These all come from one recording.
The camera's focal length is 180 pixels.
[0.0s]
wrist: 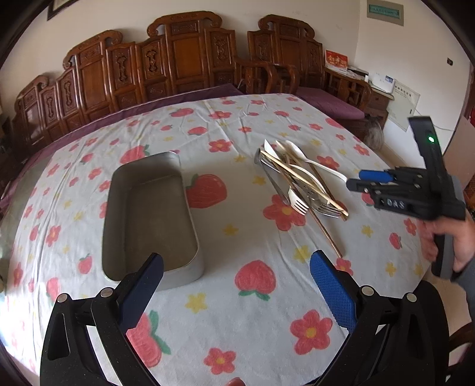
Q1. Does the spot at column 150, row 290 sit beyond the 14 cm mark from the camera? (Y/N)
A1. N

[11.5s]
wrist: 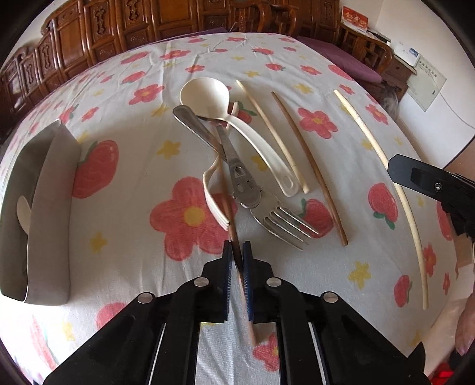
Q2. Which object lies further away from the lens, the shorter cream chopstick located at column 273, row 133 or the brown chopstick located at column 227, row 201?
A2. the shorter cream chopstick

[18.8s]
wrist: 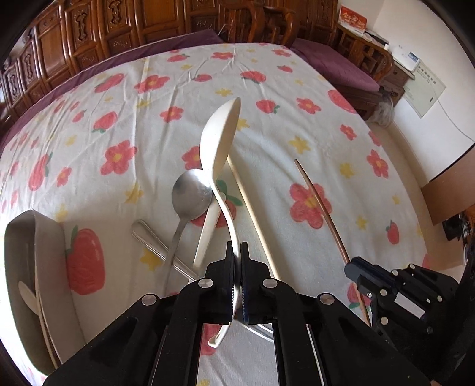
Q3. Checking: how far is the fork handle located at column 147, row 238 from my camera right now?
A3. 16.4 cm

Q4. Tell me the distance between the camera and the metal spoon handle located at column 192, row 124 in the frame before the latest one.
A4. 16.0 cm

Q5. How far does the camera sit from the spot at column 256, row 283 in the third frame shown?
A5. 8.2 cm

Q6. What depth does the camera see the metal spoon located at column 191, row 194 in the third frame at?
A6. 17.6 cm

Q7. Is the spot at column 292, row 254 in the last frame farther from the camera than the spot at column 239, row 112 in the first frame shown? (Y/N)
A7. N

